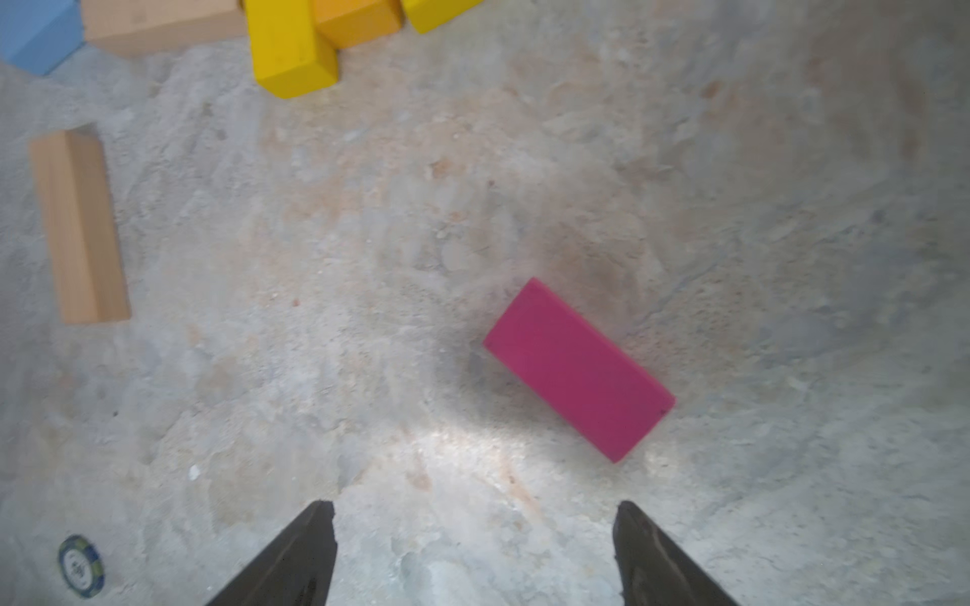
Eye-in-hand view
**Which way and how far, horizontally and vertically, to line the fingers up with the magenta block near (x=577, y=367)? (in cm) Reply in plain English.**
The lateral and vertical move bringing the gripper in line with the magenta block near (x=577, y=367) is 3.6 cm right and 2.2 cm up.

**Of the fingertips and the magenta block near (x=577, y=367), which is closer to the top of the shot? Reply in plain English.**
The magenta block near (x=577, y=367) is nearer the top of the shot than the fingertips.

